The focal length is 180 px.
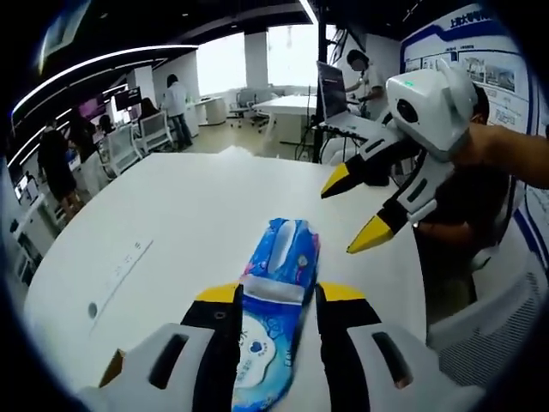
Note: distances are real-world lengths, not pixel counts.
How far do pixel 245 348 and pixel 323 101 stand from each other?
69.0 centimetres

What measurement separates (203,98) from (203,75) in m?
0.856

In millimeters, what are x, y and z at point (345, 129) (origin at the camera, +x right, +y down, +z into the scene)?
(229, -266, 575)

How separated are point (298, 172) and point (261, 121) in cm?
391.9

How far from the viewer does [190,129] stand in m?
3.381

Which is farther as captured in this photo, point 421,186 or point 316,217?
point 316,217

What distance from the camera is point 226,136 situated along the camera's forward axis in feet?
10.959

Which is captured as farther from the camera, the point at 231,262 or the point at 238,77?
the point at 238,77

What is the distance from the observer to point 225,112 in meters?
4.235

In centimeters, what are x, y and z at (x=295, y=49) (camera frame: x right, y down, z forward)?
(36.8, -382.1, 324.5)

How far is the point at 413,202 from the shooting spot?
12.9cm

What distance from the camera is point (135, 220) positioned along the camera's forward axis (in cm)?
39.1

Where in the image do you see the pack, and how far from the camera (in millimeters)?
(276, 309), 209 millimeters

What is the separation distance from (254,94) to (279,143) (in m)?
1.816

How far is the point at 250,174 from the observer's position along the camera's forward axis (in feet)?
1.792

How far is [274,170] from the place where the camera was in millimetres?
561

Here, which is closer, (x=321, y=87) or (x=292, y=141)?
(x=321, y=87)

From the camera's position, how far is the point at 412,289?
233mm
